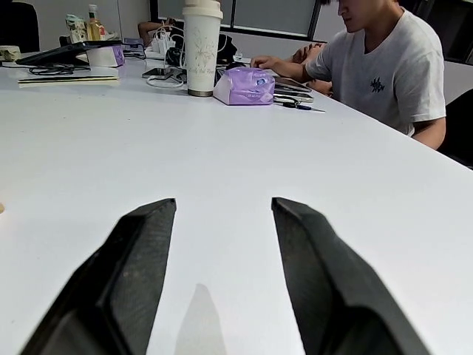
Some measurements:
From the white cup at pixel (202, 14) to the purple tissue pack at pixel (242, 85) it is 151 millimeters.
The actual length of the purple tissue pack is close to 132 millimeters.
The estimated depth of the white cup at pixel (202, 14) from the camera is 444 millimeters.
